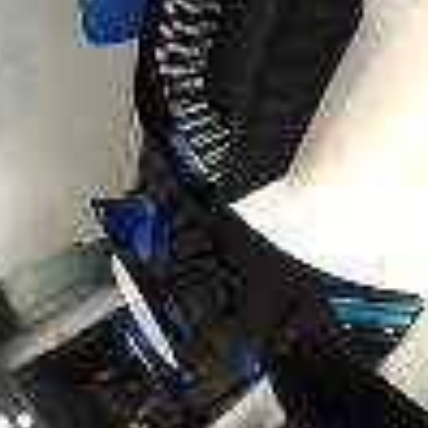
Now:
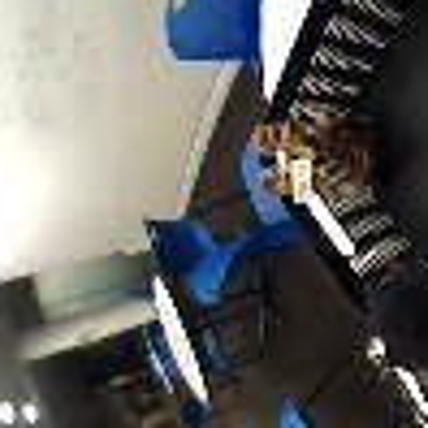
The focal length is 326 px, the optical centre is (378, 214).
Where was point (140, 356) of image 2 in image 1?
[118, 345]
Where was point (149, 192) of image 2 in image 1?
[93, 175]
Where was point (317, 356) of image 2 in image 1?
[273, 306]
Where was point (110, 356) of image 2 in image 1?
[89, 350]
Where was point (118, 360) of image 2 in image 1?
[98, 353]
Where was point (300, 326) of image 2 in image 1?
[253, 280]
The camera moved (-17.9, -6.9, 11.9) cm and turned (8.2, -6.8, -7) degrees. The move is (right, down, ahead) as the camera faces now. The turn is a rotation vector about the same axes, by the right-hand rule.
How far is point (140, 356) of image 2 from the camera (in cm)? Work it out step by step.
In image 1: (118, 345)
Lens distortion: too large to triangulate
Estimated depth: about 606.0 cm
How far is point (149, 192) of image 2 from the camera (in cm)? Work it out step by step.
In image 1: (93, 175)
Lens distortion: too large to triangulate
Estimated depth: about 294.9 cm
